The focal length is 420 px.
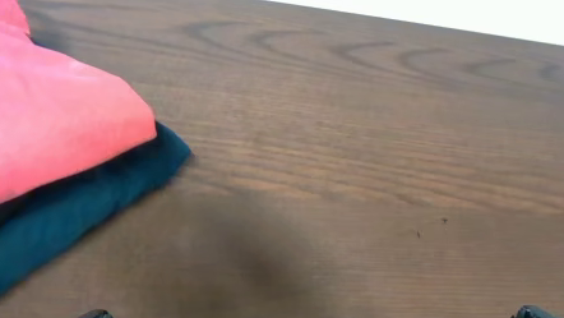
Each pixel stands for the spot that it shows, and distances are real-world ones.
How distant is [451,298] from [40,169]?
334mm

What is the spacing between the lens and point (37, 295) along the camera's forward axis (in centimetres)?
31.9

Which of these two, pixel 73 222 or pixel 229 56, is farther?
pixel 229 56

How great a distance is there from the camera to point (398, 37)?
2.022ft

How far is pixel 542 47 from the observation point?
0.668 metres

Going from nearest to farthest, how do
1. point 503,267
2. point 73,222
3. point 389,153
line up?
point 73,222 → point 503,267 → point 389,153

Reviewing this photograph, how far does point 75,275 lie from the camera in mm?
333

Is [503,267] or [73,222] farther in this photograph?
[503,267]

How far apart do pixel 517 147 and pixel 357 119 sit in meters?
0.208

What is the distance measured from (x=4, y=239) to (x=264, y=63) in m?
0.344

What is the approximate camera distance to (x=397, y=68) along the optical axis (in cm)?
56.7

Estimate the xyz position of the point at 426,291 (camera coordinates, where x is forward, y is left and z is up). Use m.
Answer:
(0.359, -0.131, -0.120)

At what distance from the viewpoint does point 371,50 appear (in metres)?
0.584

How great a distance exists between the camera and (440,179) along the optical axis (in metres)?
0.448

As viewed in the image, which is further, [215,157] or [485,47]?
[485,47]

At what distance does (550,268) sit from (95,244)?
43.0cm

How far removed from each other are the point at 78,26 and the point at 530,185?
57.1 centimetres

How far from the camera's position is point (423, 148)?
1.559 feet

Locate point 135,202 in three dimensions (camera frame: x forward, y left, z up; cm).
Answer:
(38.2, 13.0, -4.0)

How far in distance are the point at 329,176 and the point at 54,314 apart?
0.267 meters

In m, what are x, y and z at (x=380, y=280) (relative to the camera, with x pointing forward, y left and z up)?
(0.362, -0.089, -0.109)

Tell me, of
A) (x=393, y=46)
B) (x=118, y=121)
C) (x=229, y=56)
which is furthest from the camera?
(x=393, y=46)

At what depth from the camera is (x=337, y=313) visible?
13.30 inches
